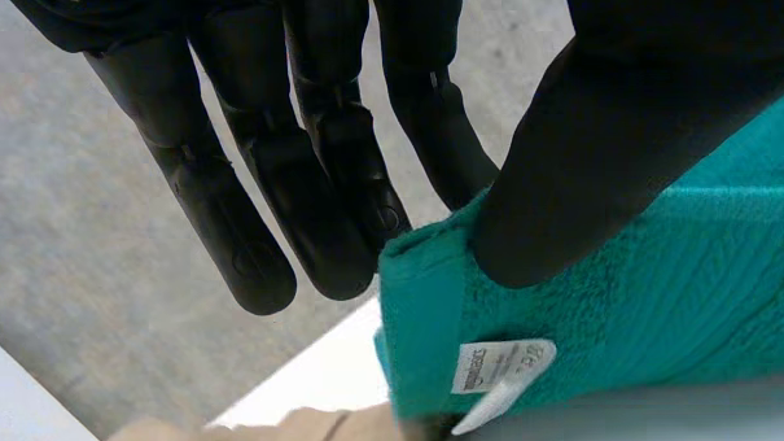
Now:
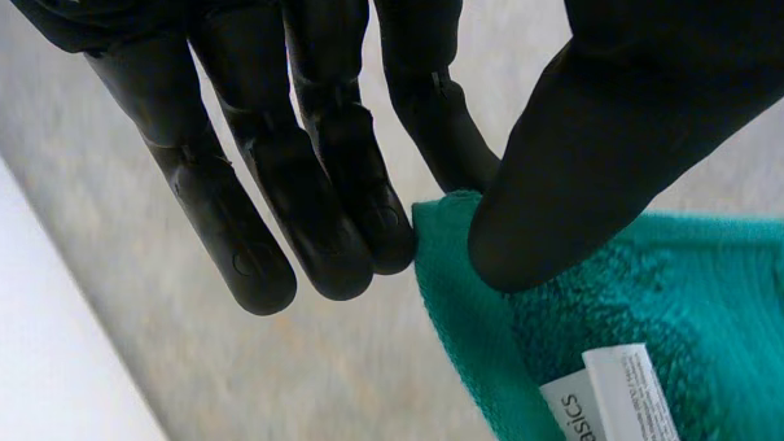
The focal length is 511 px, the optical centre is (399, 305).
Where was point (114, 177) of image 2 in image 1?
out of view
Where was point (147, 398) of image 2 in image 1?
out of view
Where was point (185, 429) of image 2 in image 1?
out of view
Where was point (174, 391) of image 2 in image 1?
out of view
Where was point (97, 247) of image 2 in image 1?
out of view
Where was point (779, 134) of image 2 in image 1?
out of view
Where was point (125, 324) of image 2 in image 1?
out of view
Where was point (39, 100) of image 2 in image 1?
out of view
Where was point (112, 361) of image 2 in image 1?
out of view
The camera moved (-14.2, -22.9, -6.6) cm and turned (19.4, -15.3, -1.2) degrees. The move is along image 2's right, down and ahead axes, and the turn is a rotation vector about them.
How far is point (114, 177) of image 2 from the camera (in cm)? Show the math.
In image 1: out of view, so can't triangulate
Depth by eye ≈ 74.8 cm
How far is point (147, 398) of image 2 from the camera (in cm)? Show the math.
In image 1: out of view, so can't triangulate
Depth by eye ≈ 71.4 cm
